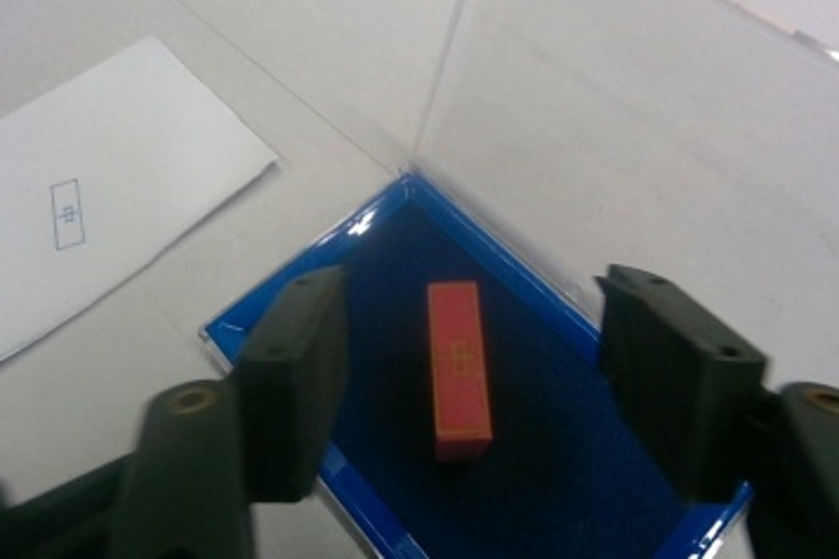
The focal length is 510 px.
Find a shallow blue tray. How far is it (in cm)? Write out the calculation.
Pixel: (566, 494)
Opposite edges: (361, 530), (582, 318)
Size in pixels = √((582 - 361)² + (530 - 318)²) = 306 px
True size ≈ 8.1 cm
Distance from the camera = focal length · true size / size in pixels = 510 · 8.1 / 306 = 13.5 cm
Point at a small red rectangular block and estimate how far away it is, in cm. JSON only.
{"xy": [460, 411], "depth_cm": 10.3}
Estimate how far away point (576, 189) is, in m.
0.19
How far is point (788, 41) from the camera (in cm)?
22.2
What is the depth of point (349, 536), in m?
0.14
